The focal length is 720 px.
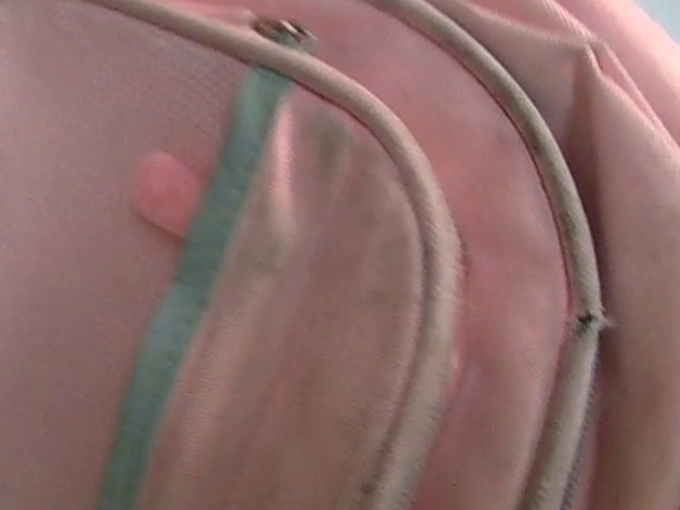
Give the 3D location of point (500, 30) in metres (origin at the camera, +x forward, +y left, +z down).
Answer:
(0.151, -0.033, -0.046)

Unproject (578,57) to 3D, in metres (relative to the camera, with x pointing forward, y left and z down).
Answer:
(0.145, -0.047, -0.038)

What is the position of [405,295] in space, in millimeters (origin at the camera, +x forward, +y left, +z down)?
(129, -12, 7)

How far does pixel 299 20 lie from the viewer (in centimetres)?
15.8

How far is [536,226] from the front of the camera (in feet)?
0.456

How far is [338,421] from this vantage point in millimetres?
130

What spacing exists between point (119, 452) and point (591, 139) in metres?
0.113

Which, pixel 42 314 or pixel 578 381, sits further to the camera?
pixel 42 314

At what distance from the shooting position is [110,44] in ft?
0.507

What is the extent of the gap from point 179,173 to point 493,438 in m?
0.080

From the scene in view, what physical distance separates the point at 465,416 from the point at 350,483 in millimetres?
25

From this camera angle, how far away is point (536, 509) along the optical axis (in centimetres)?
12.9

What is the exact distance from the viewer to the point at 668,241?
13.2cm

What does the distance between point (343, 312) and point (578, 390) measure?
1.77 inches

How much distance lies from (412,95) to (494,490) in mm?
80

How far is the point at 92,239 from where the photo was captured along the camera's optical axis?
0.508ft

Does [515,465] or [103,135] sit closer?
[515,465]

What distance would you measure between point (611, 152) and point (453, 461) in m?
0.065

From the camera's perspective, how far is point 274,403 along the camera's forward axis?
0.135 m

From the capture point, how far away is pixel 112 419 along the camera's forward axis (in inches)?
5.91
